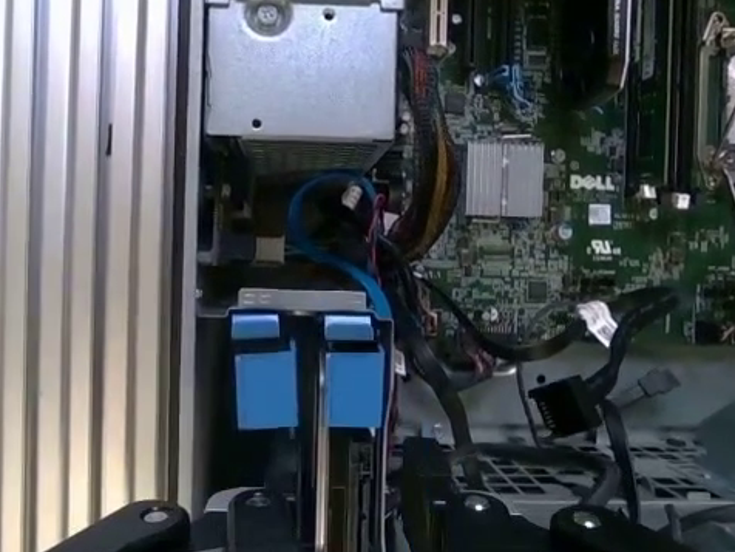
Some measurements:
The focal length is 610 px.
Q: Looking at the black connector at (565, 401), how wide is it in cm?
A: 1.5 centimeters.
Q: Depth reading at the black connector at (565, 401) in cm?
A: 15.8 centimeters.
